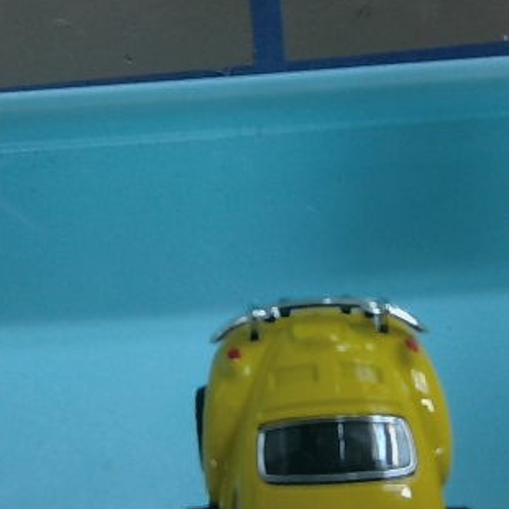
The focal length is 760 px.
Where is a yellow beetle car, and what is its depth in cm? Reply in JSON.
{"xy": [324, 417], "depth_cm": 13.2}
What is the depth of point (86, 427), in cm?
26.7
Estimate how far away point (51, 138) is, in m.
0.248
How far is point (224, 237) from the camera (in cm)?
25.4
